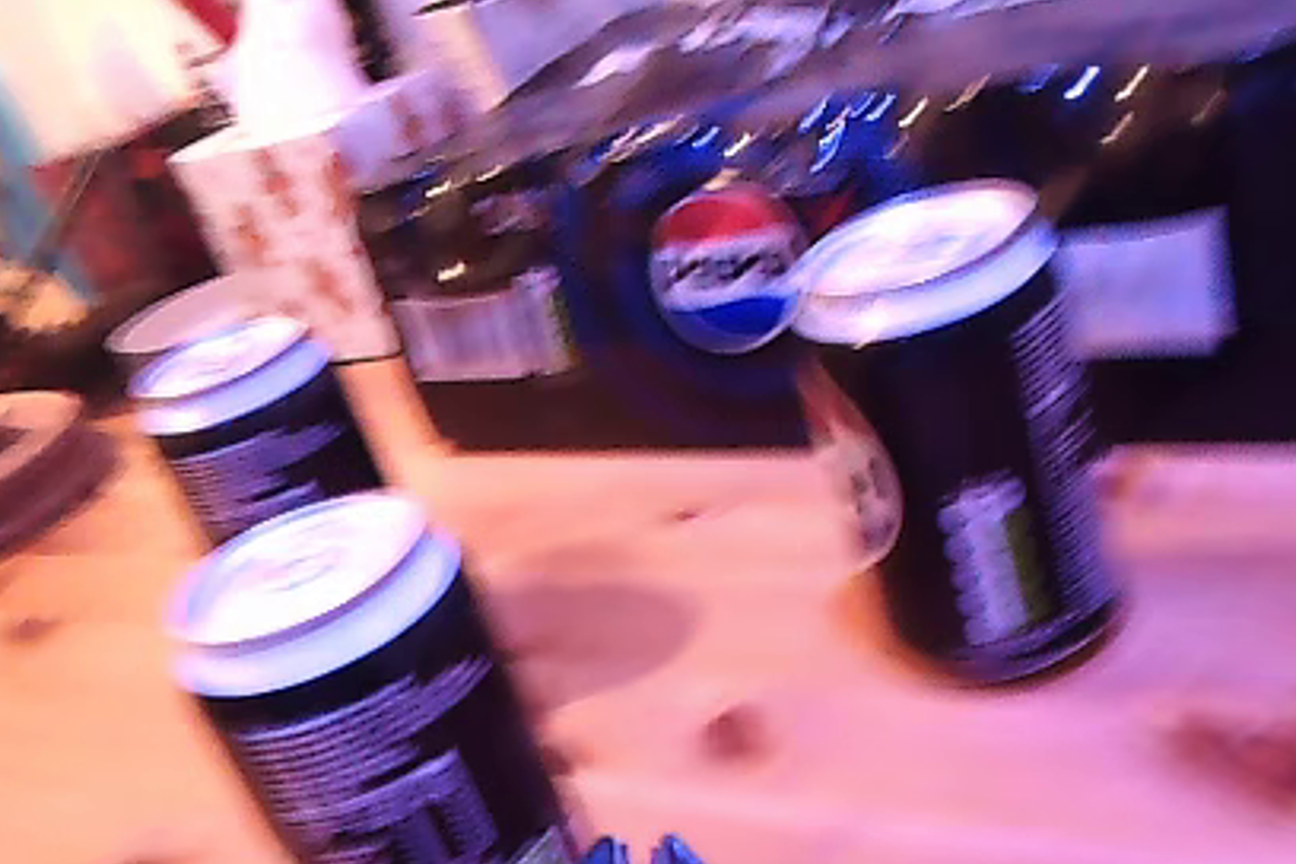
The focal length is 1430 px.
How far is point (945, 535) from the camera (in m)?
0.35
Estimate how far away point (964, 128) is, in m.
0.43
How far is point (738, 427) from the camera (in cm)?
53.7
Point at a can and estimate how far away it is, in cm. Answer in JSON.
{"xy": [344, 668], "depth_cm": 27.5}
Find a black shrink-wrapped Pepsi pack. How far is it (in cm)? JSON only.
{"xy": [1234, 81], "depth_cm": 38.6}
